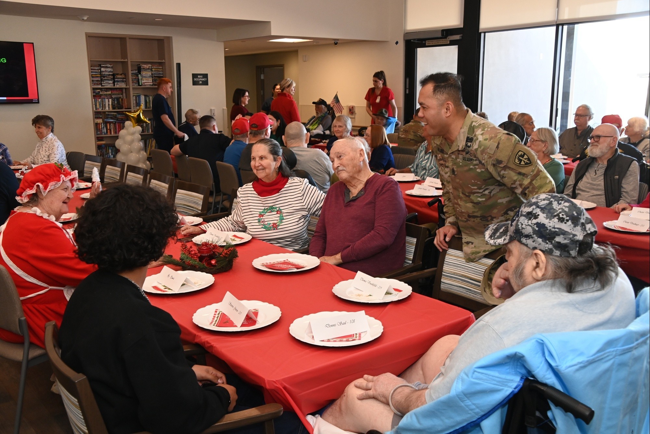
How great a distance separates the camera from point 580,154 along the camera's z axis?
6941 mm

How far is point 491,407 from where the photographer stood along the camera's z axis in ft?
4.34

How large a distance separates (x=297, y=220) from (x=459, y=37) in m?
8.00

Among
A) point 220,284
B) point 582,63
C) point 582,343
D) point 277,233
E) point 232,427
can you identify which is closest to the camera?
point 582,343

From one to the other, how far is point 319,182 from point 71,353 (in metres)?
3.75

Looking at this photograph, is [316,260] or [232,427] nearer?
[232,427]

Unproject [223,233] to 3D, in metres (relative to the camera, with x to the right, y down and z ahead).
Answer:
(-0.61, 0.10, 3.28)

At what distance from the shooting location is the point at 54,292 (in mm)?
2543

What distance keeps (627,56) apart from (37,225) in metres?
2.51

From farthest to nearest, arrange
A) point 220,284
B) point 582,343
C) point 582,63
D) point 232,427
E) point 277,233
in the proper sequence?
point 582,63 → point 277,233 → point 220,284 → point 232,427 → point 582,343

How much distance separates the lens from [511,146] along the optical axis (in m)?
2.60

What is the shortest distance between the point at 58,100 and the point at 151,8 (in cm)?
239

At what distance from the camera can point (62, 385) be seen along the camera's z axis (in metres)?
1.47

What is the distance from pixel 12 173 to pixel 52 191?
1.91 meters

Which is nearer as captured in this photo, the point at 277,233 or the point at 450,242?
the point at 450,242

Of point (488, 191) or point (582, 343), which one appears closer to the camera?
point (582, 343)

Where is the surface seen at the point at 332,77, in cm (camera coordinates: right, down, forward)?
(18, -328, 1280)

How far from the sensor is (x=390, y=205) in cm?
301

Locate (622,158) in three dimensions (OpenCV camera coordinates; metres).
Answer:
(2.40, -0.47, 4.39)

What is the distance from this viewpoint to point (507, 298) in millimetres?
1771

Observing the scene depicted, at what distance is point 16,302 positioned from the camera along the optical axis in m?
2.31

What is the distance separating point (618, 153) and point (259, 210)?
3034mm

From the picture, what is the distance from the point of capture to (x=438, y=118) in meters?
2.84
